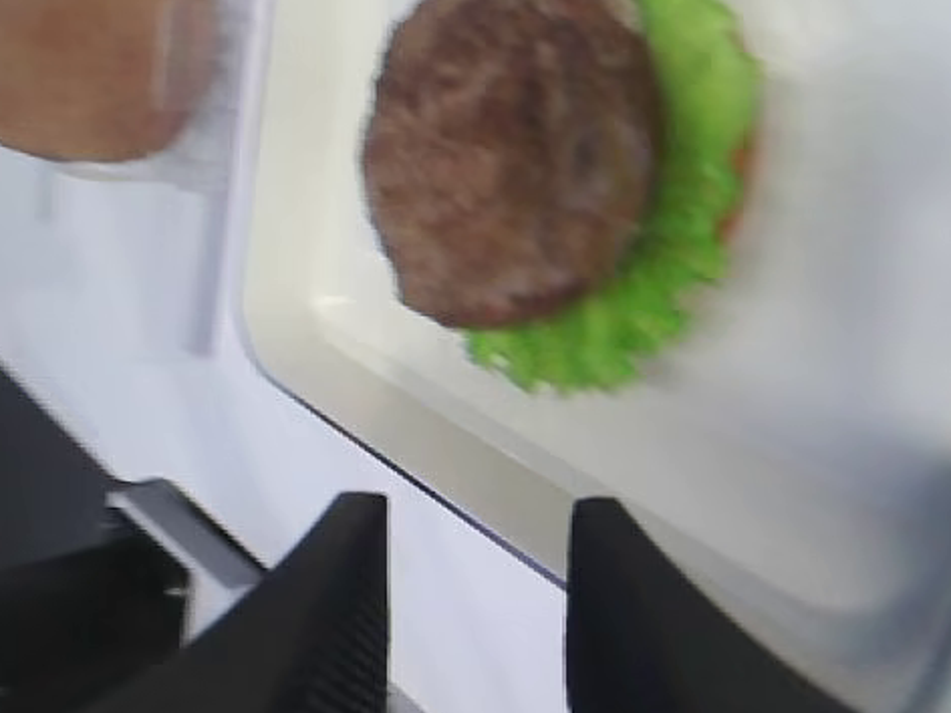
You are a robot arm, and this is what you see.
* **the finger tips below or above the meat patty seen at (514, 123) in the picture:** Below.
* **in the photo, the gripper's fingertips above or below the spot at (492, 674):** Above.
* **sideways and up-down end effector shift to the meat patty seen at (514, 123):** Right by 0.6 cm, up by 3.4 cm.
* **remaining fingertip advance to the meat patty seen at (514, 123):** 11.2 cm.
